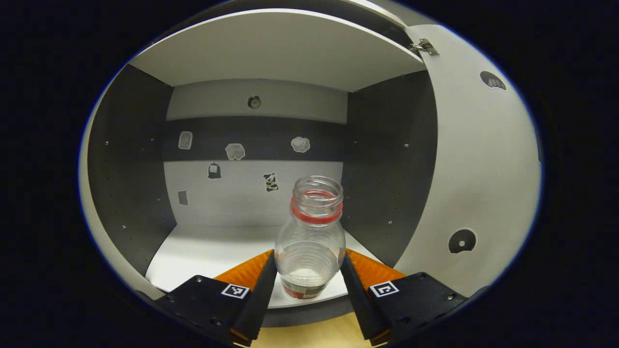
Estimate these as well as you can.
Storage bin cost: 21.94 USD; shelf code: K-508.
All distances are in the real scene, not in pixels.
> Please determine how far apart pixel <282, 271> and pixel <337, 115> are.
Roughly 39.9 cm.
> Pixel <227, 76> or the bottle at <310, 237>, farther from camera?
Pixel <227, 76>.
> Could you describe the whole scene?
A fisheye camera looks into an open, box-like compartment with white and dark grey panels, several of which bear small patches or stickers. In the foreground, a transparent bottle with a red neck ring stands between two black and orange gripper fingers, each of which has a square black-and-white marker nearby. The edges of the image are black.
> For the log: distance between pixel <314, 93> and the bottle at <310, 237>?
Roughly 37.9 cm.
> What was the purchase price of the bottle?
The photo cannot tell.
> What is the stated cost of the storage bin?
21.94 USD
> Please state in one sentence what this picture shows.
A wide-angle view shows a clear, uncapped bottle with a red ring around its neck between the jaws of a gripper, in front of an open grey and white compartment.
> Out of pixel <314, 93> and pixel <353, 268>, which is closer in?
Pixel <353, 268>.
